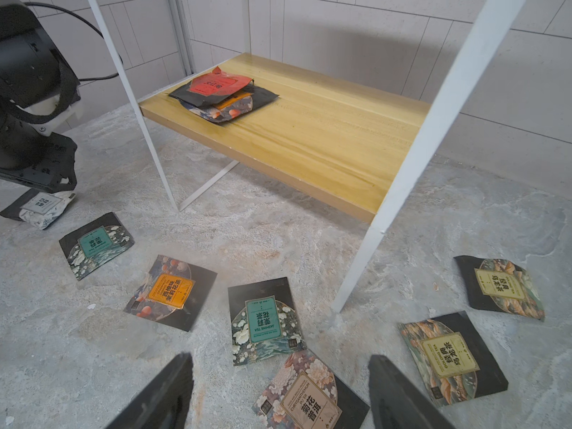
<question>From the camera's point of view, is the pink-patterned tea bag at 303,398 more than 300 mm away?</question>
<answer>no</answer>
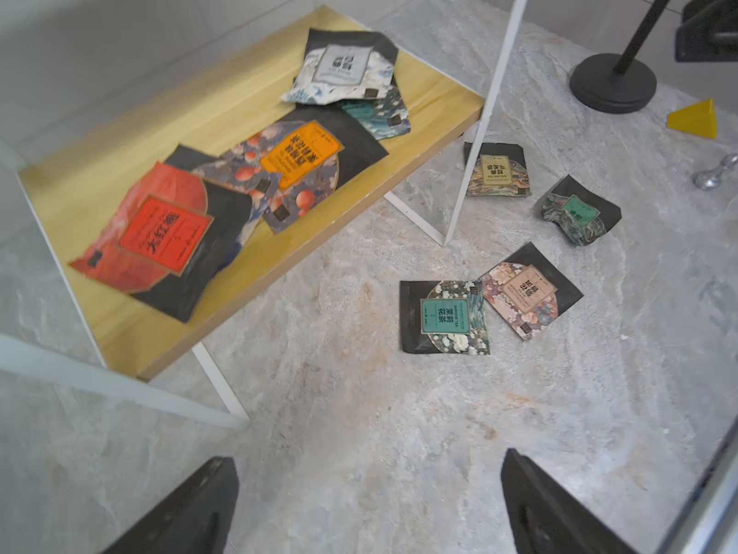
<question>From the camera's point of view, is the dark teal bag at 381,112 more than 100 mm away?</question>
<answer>yes</answer>
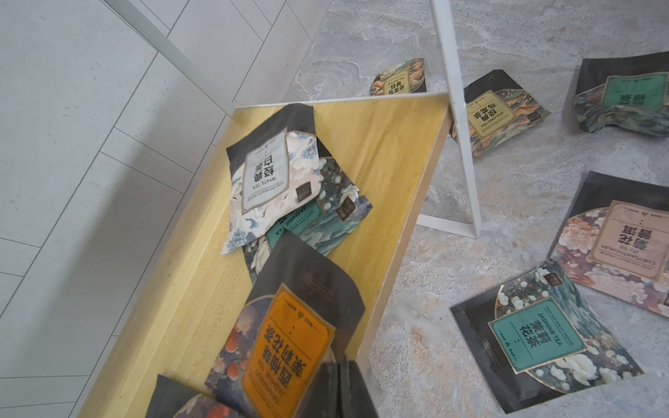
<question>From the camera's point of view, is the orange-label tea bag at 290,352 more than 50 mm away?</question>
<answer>yes</answer>
